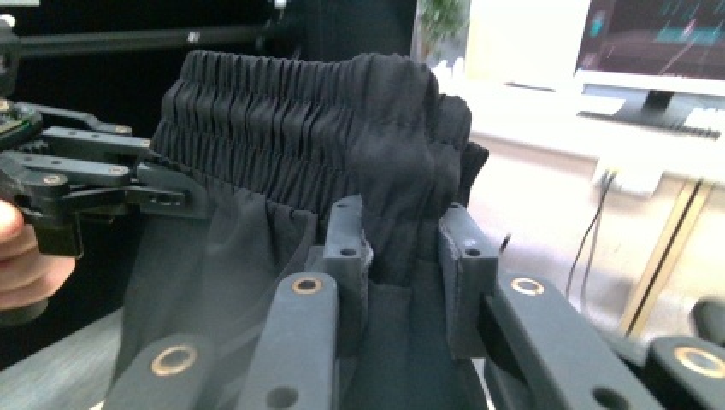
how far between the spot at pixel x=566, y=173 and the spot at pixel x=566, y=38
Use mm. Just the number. 660
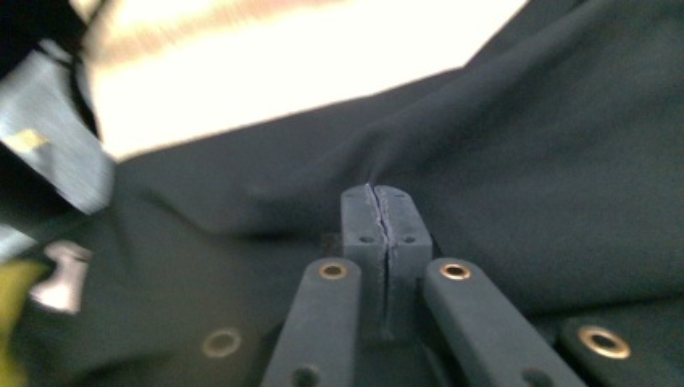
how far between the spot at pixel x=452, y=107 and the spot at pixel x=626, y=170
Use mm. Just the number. 68
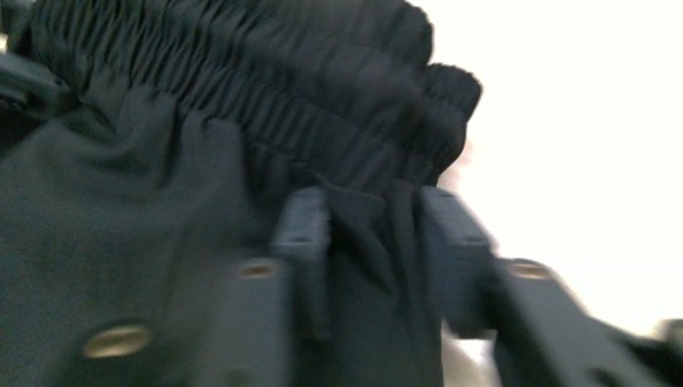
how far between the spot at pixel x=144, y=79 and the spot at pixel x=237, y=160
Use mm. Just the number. 58
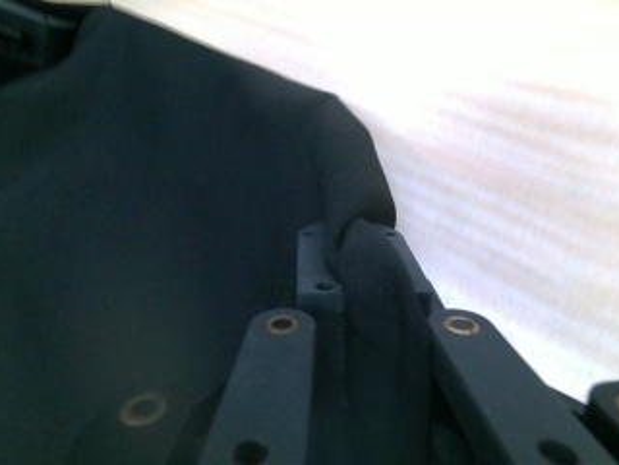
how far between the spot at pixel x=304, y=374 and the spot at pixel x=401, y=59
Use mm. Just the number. 158
